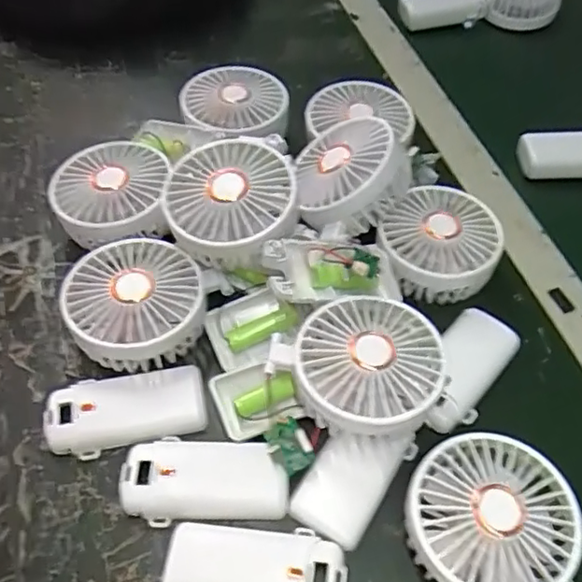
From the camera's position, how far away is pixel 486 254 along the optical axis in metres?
0.422

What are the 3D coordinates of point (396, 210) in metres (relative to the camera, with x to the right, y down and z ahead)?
(0.077, -0.058, 0.441)

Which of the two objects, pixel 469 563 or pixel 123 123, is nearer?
pixel 469 563

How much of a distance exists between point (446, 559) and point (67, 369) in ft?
0.853

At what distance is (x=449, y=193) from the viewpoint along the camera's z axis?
45.2 cm

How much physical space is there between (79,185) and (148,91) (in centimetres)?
16.9

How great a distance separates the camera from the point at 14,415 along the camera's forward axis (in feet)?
1.256

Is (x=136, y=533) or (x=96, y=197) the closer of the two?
(x=136, y=533)

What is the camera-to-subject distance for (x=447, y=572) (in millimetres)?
290

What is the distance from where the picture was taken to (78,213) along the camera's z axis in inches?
17.05

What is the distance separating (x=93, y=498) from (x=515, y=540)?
232 millimetres

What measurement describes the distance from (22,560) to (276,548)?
136mm

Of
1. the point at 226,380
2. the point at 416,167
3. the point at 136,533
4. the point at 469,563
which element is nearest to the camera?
the point at 469,563

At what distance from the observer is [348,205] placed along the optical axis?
15.92 inches

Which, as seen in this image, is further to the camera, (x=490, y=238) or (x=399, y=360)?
(x=490, y=238)

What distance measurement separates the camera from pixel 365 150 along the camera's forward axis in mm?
423

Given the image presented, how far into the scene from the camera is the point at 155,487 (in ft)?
1.128

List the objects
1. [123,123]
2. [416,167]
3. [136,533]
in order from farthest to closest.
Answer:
[123,123], [416,167], [136,533]

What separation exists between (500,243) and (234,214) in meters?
0.185

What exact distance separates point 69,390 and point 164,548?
0.379 ft

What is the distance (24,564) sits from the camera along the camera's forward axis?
329 mm

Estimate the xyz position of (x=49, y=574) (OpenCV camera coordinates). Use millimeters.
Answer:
(-128, 151, 327)

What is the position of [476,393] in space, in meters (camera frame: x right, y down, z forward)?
(0.121, 0.067, 0.388)
